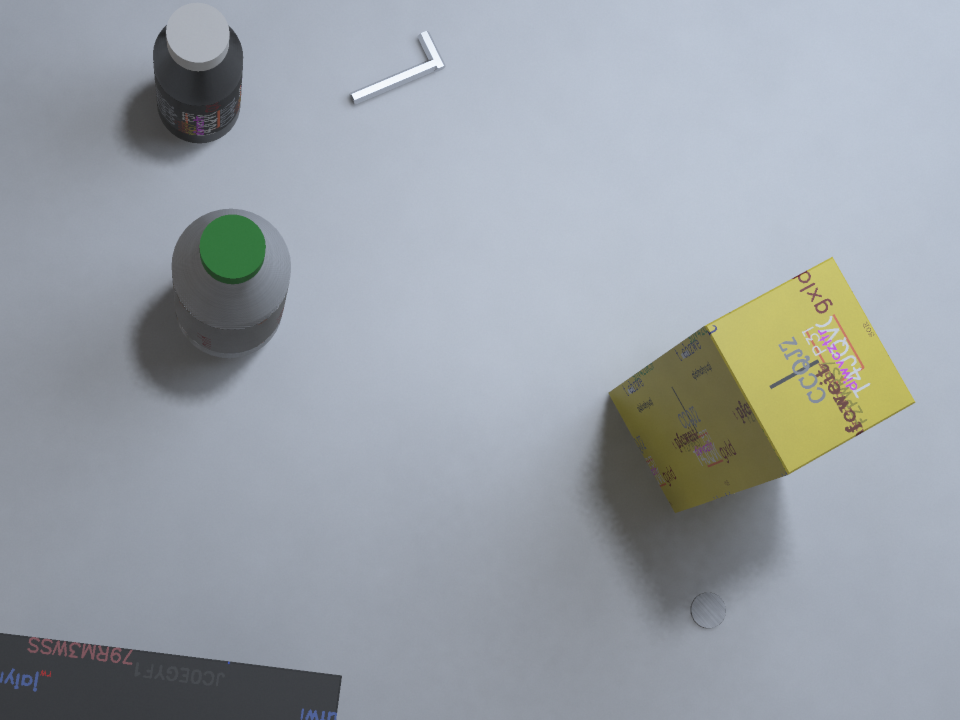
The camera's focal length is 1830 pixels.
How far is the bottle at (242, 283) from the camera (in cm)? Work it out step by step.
True size ≈ 5.4 cm
Endpoints: (173, 283), (288, 283)
Size in pixels = 288 - 173 = 115 px
Distance = focal length * true size / size in pixels = 1830 * 5.4 / 115 = 85.9 cm
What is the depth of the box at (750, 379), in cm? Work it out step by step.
True size ≈ 7.4 cm
Endpoints: (716, 319), (800, 466)
Size in pixels = sqrt((800 - 716)^2 + (466 - 319)^2) = 169 px
Distance = focal length * true size / size in pixels = 1830 * 7.4 / 169 = 80.1 cm
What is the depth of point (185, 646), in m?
0.936
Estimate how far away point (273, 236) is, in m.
0.872
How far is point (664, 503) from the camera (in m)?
0.985
